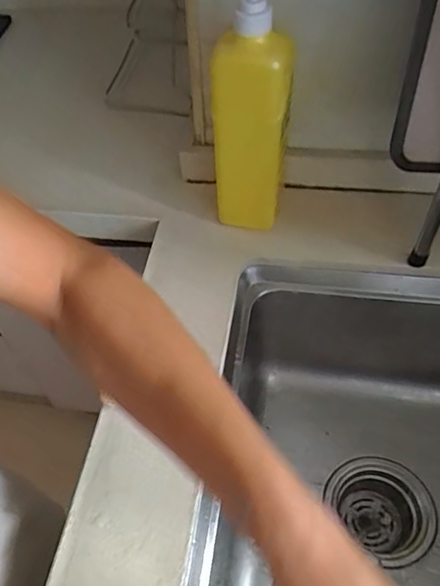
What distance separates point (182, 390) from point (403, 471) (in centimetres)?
51.4

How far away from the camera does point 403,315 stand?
632 mm

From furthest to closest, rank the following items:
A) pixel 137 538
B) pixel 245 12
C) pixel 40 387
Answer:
pixel 40 387, pixel 245 12, pixel 137 538

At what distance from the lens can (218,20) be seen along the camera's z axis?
54.8 centimetres

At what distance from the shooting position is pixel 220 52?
1.614ft

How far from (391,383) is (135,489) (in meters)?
0.42

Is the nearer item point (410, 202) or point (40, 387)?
point (410, 202)

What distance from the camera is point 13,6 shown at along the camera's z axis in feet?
3.23

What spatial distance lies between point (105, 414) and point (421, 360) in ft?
1.41

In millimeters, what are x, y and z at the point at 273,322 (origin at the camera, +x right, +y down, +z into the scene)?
(69, 39, 658)

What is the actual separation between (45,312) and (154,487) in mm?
227

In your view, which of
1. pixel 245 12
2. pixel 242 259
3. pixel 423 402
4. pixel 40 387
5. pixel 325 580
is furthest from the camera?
pixel 40 387

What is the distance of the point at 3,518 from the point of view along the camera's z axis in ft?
1.50

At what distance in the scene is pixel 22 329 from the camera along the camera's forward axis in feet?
3.03

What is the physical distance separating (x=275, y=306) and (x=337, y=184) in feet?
0.58

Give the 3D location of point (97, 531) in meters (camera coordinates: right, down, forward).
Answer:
(-0.109, 0.212, 0.421)

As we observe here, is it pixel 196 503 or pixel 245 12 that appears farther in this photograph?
pixel 245 12

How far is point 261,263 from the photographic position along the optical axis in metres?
0.62

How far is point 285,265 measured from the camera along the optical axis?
2.034 ft

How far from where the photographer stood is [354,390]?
0.72m

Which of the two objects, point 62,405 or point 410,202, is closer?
point 410,202

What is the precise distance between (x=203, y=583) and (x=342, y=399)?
14.35 inches

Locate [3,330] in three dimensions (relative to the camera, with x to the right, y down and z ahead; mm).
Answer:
(-420, 73, 944)
